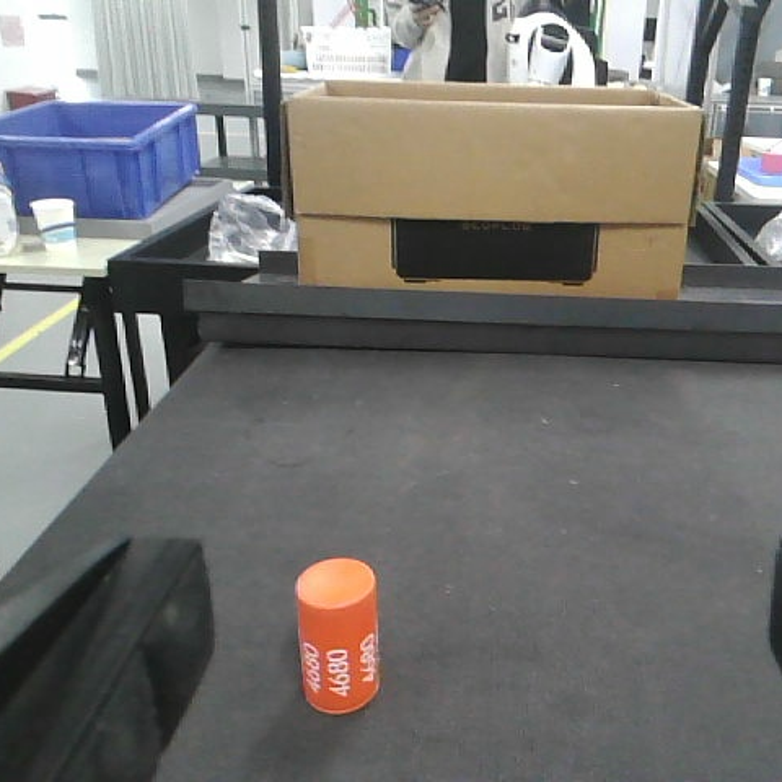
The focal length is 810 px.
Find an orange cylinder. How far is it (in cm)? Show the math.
Position in the image: (336, 595)
Opposite edges: (335, 559), (340, 712)
Size in the image = √((340 - 335)² + (712 - 559)²) = 153 px
Actual size ≈ 8.8 cm
Distance = focal length · actual size / size in the image = 810 · 8.8 / 153 = 46.6 cm
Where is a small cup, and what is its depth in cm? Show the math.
Position in the image: (54, 212)
Opposite edges: (51, 198), (55, 249)
Size in the image = √((55 - 51)² + (249 - 198)²) = 51 px
Actual size ≈ 9.0 cm
Distance = focal length · actual size / size in the image = 810 · 9.0 / 51 = 142.9 cm
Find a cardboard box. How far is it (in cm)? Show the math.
Position in the image: (499, 188)
Opposite edges: (287, 179), (693, 196)
Size in the image = √((693 - 287)² + (196 - 179)²) = 406 px
Actual size ≈ 46.1 cm
Distance = focal length · actual size / size in the image = 810 · 46.1 / 406 = 92.0 cm
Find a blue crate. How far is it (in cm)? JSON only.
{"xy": [116, 155], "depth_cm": 150.9}
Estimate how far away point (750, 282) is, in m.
1.212
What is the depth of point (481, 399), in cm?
87.0
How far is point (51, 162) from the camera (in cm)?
151.0
